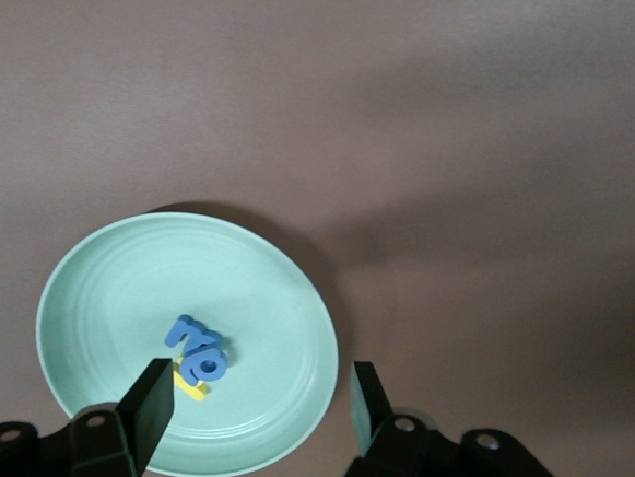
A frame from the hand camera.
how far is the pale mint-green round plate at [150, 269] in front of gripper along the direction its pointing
0.123 m

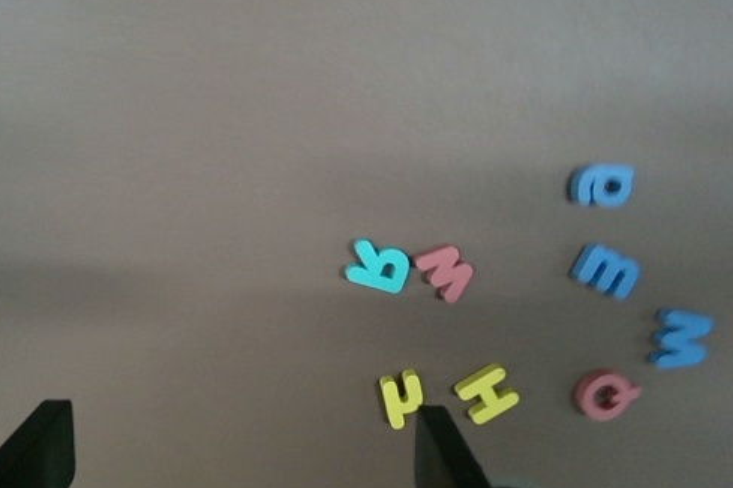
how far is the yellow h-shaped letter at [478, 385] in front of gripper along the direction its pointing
0.192 m

